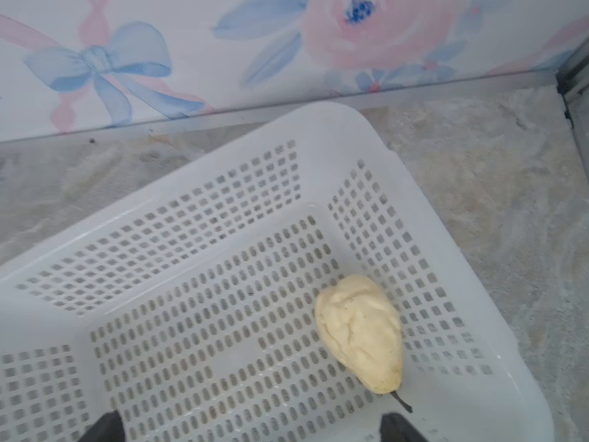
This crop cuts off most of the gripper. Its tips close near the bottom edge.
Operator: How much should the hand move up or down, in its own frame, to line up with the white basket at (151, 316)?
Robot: 12.1 centimeters down
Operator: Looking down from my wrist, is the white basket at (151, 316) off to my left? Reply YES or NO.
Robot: YES
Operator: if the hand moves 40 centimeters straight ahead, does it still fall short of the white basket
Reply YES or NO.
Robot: NO
